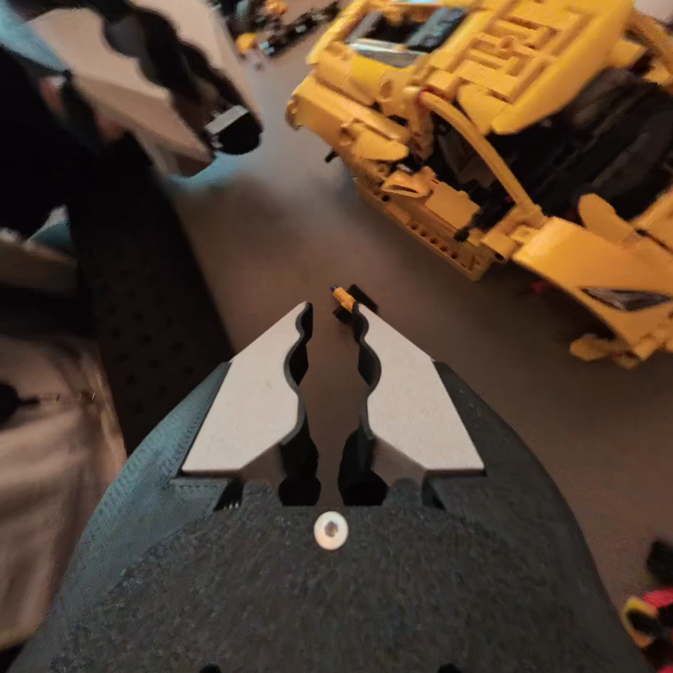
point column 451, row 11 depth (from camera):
13.3 cm.
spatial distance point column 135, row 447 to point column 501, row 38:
30.5 cm.
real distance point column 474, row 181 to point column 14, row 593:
31.2 cm.
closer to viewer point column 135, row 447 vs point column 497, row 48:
Point column 497, row 48.
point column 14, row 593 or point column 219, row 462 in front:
Point column 219, row 462.
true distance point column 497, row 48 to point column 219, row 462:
18.5 cm.
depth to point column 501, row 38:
12.3 cm.
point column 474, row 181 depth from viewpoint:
14.2 cm.
